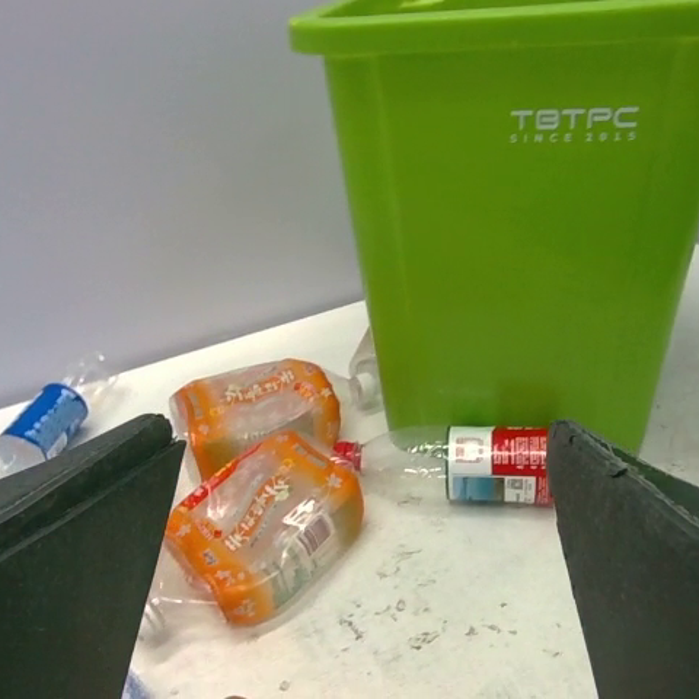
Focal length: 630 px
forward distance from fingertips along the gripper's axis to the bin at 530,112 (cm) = 28.2
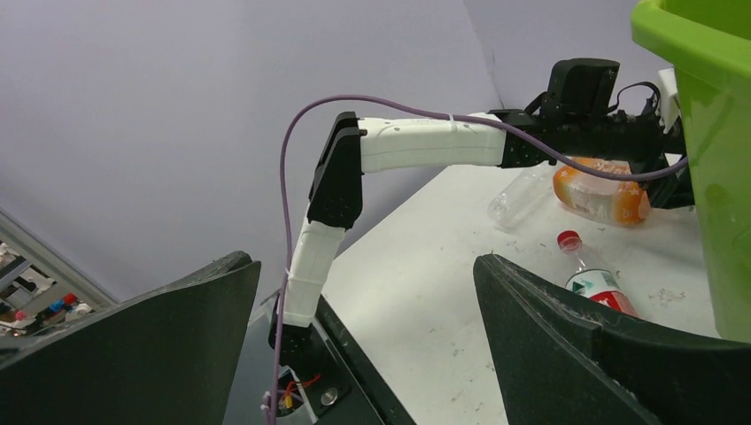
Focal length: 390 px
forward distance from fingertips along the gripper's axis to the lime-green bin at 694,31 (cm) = 14.3
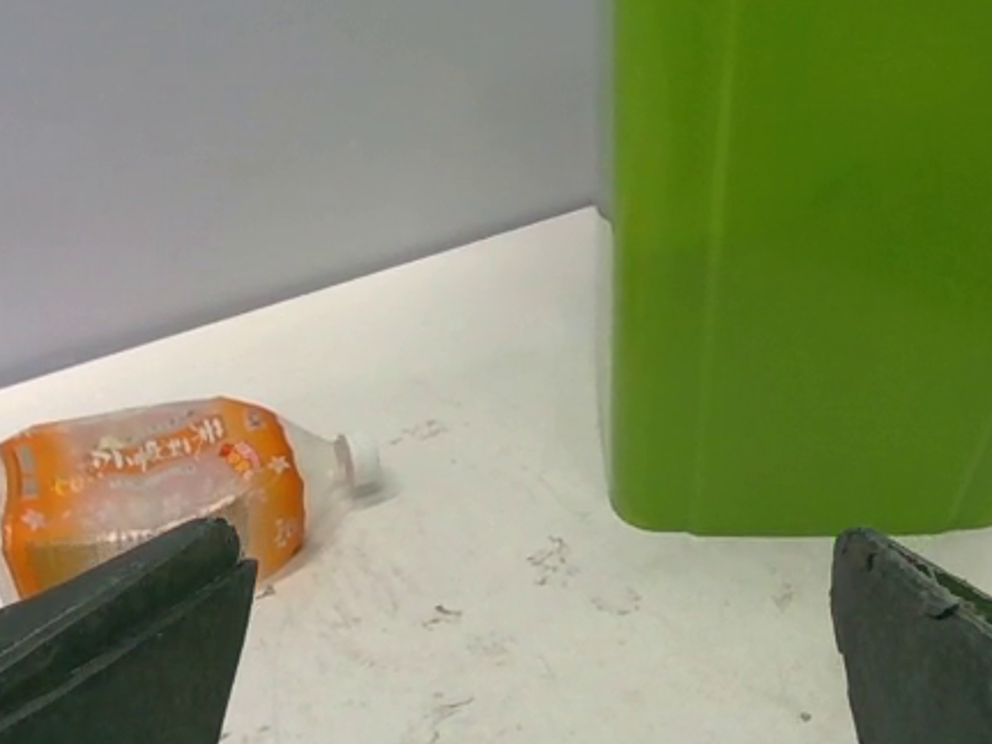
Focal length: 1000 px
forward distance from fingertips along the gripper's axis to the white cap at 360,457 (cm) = 26.2
